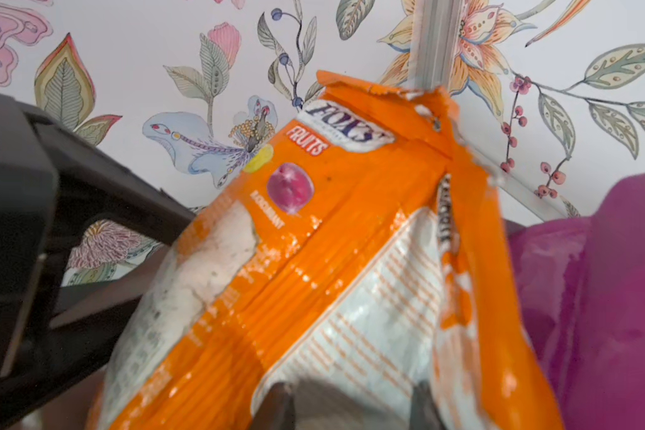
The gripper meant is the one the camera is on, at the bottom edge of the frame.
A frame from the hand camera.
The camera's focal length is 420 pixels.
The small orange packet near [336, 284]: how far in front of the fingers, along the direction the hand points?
1.4 centimeters

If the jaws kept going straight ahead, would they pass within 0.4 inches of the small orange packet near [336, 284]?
no

